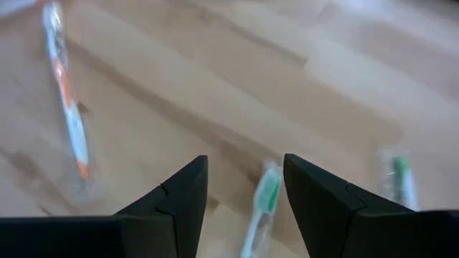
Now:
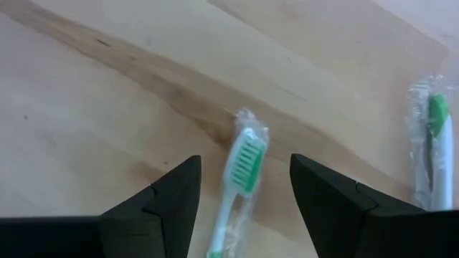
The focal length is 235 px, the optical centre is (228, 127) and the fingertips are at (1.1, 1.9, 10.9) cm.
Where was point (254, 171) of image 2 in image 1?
[273, 197]
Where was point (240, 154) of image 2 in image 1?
[264, 185]
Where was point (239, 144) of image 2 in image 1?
[264, 179]
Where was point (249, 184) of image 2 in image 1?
[270, 205]
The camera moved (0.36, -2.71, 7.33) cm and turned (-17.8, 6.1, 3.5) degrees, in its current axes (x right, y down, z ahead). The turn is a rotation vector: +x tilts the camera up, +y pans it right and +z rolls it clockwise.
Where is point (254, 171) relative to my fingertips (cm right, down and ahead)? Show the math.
Match in image 1: (273, 197)
Lens distortion: small
Corrected for the turn = (273, 197) rotated by (17.8, -6.1, -3.5) degrees = (248, 120)
Parallax in y = 120 − 171 = -51 px
Pixels from centre = 120 − 127 = -7 px
Depth = (focal length × move down − pixels from centre × move ahead) / parallax = (235 × (-2.71) − (-7) × 7.33) / (-51) = (-636.85 − (-51.31)) / (-51) = -585.54 / (-51) = 11.5 cm
Right of the camera = (x − centre x) × depth / focal length = (254 − 228) × 11.5 / 235 = 1.3 cm
Down from the camera = (y − centre y) × depth / focal length = (171 − 127) × 11.5 / 235 = 2.2 cm
From the fingertips = (right, down, depth) − fingertips = (1.3, 2.2, 11.5) − (1.1, 1.9, 10.9) = (0.2, 0.3, 0.6) cm
If I closed now, would that point be between the fingertips? yes
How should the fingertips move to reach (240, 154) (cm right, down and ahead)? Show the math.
Match in image 1: (264, 185)
Lens distortion: small
Corrected for the turn = (264, 185) rotated by (17.8, -6.1, -3.5) degrees = (239, 109)
Parallax in y = 109 − 154 = -45 px
Pixels from centre = 109 − 127 = -18 px
Depth = (focal length × move down − pixels from centre × move ahead) / parallax = (235 × (-2.71) − (-18) × 7.33) / (-45) = (-636.85 − (-131.94)) / (-45) = -504.91 / (-45) = 11.2 cm
Right of the camera = (x − centre x) × depth / focal length = (240 − 228) × 11.2 / 235 = 0.6 cm
Down from the camera = (y − centre y) × depth / focal length = (154 − 127) × 11.2 / 235 = 1.3 cm
From the fingertips = (right, down, depth) − fingertips = (0.6, 1.3, 11.2) − (1.1, 1.9, 10.9) = (-0.5, -0.6, 0.3) cm
If I closed now, would that point be between the fingertips? yes
